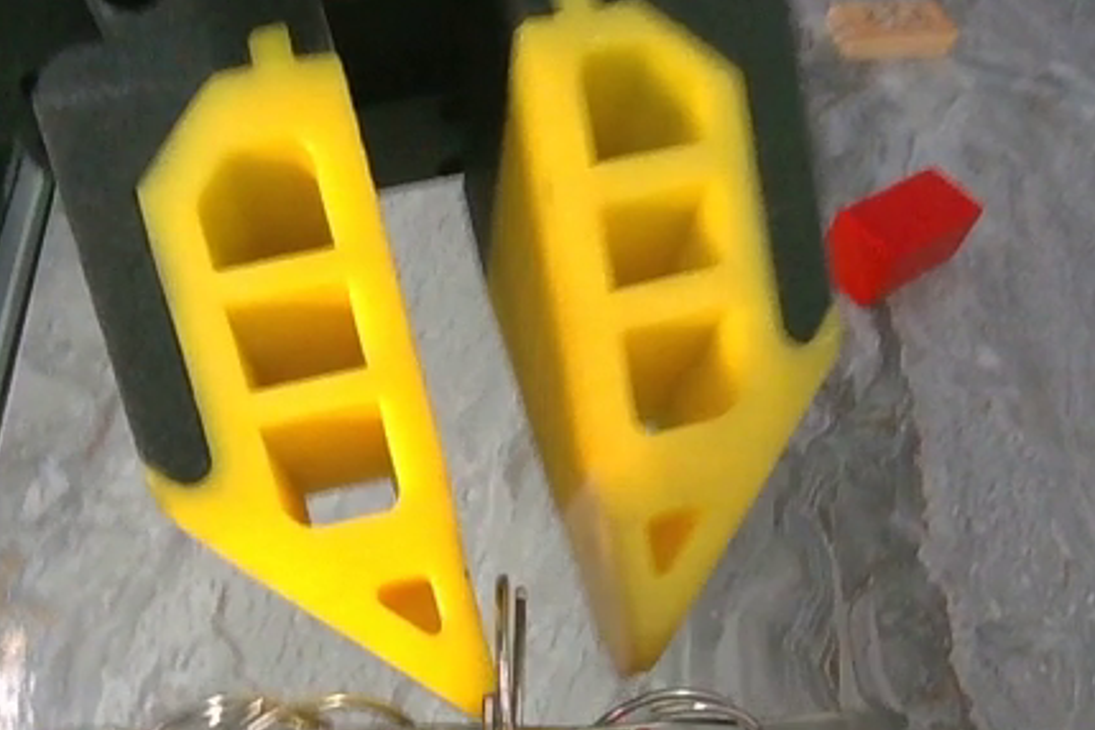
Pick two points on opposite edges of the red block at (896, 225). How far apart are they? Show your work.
True size ≈ 3.6 cm
Endpoints: (878, 194), (924, 271)
Apparent size = √((924 − 878)² + (271 − 194)²) = 90 px
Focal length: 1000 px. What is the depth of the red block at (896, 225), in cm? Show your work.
Depth = focal length × true size / apparent size = 1000 × 3.6 / 90 = 40.0 cm
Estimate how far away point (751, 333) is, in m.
0.094
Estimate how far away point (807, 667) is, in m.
0.307
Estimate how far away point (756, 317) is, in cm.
9.4
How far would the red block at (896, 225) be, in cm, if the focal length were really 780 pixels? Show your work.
Depth = focal length × true size / apparent size = 780 × 3.6 / 90 = 31.2 cm
